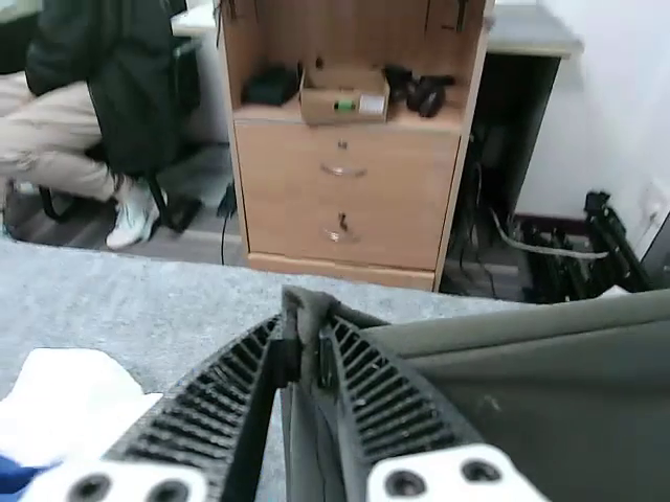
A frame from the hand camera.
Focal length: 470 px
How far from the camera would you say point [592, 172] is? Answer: About 1461 mm.
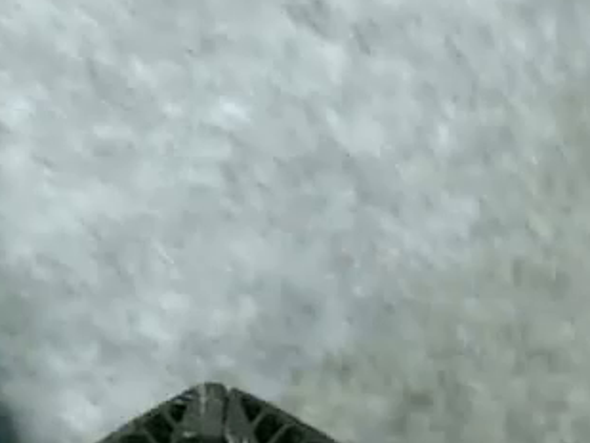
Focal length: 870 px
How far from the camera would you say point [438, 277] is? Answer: About 133 mm.
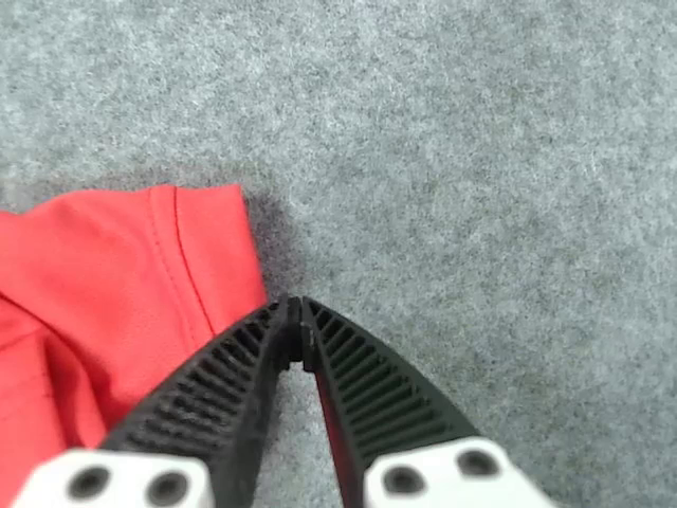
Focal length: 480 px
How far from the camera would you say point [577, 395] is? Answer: About 161 mm.
